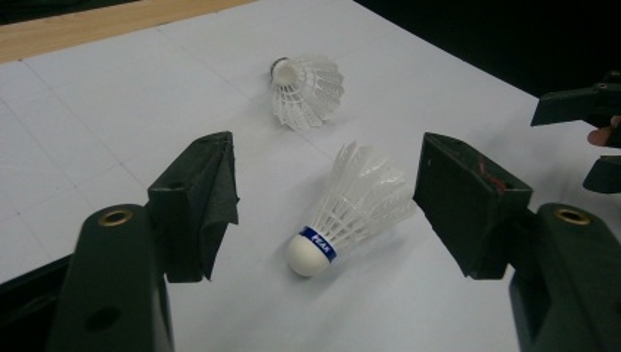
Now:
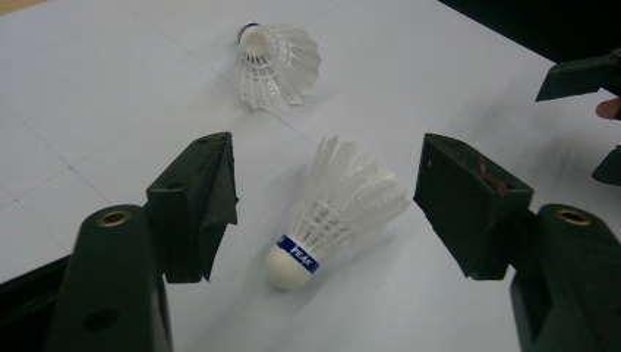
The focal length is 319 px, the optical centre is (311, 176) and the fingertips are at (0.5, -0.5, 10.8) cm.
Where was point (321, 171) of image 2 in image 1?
[341, 171]
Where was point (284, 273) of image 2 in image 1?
[305, 259]
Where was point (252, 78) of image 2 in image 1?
[281, 101]
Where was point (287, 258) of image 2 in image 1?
[308, 245]
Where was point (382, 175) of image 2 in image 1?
[394, 173]
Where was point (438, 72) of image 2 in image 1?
[445, 107]
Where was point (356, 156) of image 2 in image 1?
[372, 157]
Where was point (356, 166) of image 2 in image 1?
[372, 165]
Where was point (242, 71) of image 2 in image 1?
[272, 96]
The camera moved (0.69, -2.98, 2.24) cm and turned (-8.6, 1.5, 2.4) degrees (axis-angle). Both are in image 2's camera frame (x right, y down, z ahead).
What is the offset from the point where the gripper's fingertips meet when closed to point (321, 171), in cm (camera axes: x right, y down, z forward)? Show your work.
Same point in image 1: (341, 171)
Lens distortion: small
Corrected for the turn = (341, 171) rotated by (8.6, -1.5, -2.4) degrees = (332, 122)
Parallax in y = 122 - 171 = -49 px
Pixels from centre = 122 - 176 = -54 px
Depth = (focal length × move down - pixels from centre × move ahead) / parallax = (319 × (-2.98) - (-54) × 2.24) / (-49) = (-950.62 - (-120.96)) / (-49) = -829.66 / (-49) = 16.9 cm
Right of the camera = (x - centre x) × depth / focal length = (321 - 311) × 16.9 / 319 = 0.5 cm
Down from the camera = (y - centre y) × depth / focal length = (171 - 176) × 16.9 / 319 = -0.3 cm
Offset = (right, down, depth) - fingertips = (0.5, -0.3, 16.9) - (0.5, -0.5, 10.8) = (0.0, 0.2, 6.1) cm
Between the fingers? no
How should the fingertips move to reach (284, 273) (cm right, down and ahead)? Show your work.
Same point in image 1: (305, 259)
Lens distortion: small
Corrected for the turn = (305, 259) rotated by (8.6, -1.5, -2.4) degrees = (299, 210)
Parallax in y = 210 - 273 = -63 px
Pixels from centre = 210 - 176 = 34 px
Depth = (focal length × move down - pixels from centre × move ahead) / parallax = (319 × (-2.98) - 34 × 2.24) / (-63) = (-950.62 - 76.16) / (-63) = -1026.78 / (-63) = 16.3 cm
Right of the camera = (x - centre x) × depth / focal length = (284 - 311) × 16.3 / 319 = -1.4 cm
Down from the camera = (y - centre y) × depth / focal length = (273 - 176) × 16.3 / 319 = 5.0 cm
Offset = (right, down, depth) - fingertips = (-1.4, 5.0, 16.3) - (0.5, -0.5, 10.8) = (-1.9, 5.5, 5.5) cm
Between the fingers? no
